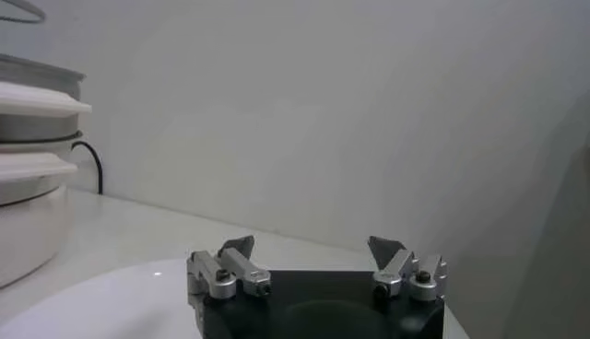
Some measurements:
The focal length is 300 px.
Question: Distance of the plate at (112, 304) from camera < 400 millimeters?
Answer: Yes

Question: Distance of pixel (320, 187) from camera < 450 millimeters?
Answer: No

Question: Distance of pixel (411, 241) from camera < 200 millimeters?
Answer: No

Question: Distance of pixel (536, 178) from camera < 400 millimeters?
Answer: No

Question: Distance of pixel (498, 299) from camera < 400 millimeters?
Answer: No

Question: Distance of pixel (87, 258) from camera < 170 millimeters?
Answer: No

